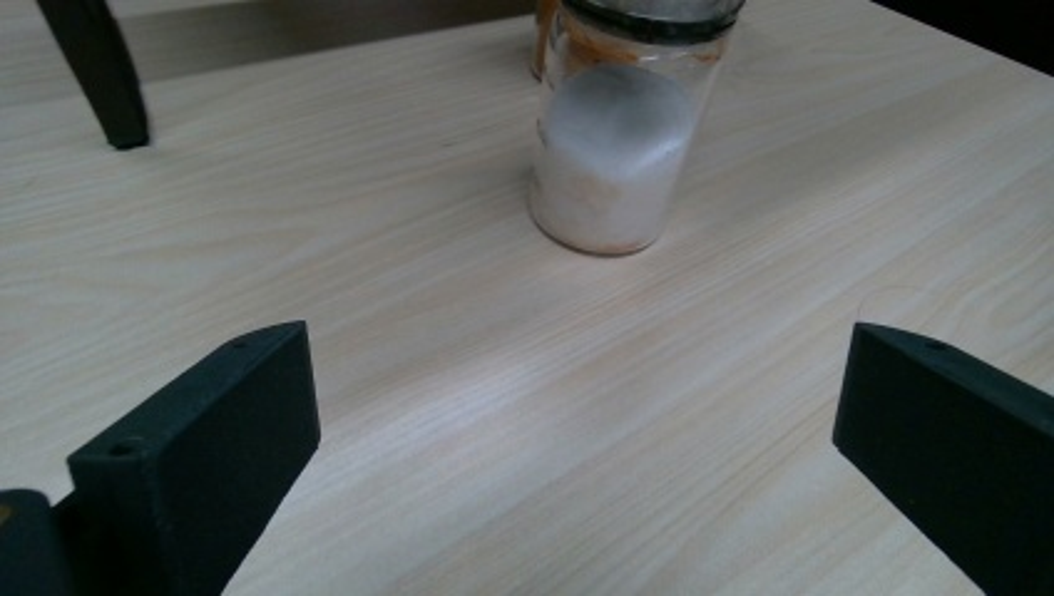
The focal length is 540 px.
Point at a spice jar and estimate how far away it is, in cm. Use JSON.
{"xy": [635, 50], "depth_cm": 22.2}
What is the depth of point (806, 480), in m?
0.21
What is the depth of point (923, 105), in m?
0.44
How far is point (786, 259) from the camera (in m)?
0.29
